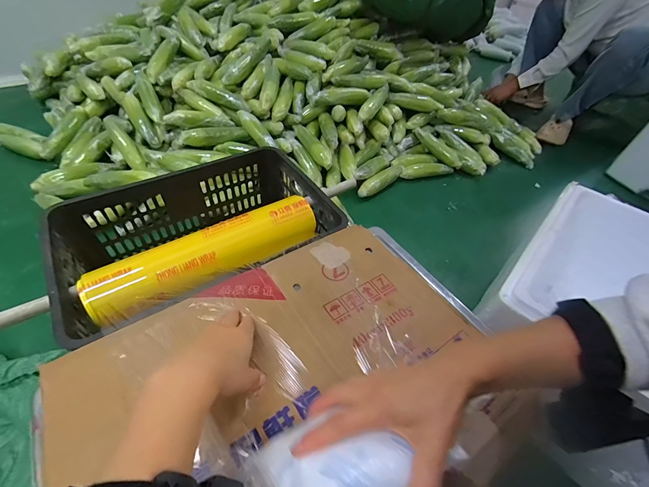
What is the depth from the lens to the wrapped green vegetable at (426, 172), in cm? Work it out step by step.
Edge pixels: (399, 176), (453, 168)
Real span across the view ≈ 19.8 cm
Span in pixels = √((453 - 399)² + (176 - 168)²) = 55 px
Focal length ≈ 310 px
Distance = focal length · real span / span in pixels = 310 · 19.8 / 55 = 111.6 cm
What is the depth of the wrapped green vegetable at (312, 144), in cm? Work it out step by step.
Edge pixels: (293, 126), (332, 165)
Real span across the view ≈ 19.2 cm
Span in pixels = √((332 - 293)² + (165 - 126)²) = 55 px
Distance = focal length · real span / span in pixels = 310 · 19.2 / 55 = 108.2 cm
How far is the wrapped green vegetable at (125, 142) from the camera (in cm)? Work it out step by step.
Edge pixels: (105, 118), (143, 170)
Real span across the view ≈ 21.5 cm
Span in pixels = √((143 - 105)² + (170 - 118)²) = 64 px
Distance = focal length · real span / span in pixels = 310 · 21.5 / 64 = 104.1 cm
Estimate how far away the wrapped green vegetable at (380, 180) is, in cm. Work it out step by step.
Edge pixels: (358, 195), (402, 166)
Real span across the view ≈ 18.4 cm
Span in pixels = √((402 - 358)² + (195 - 166)²) = 53 px
Distance = focal length · real span / span in pixels = 310 · 18.4 / 53 = 107.6 cm
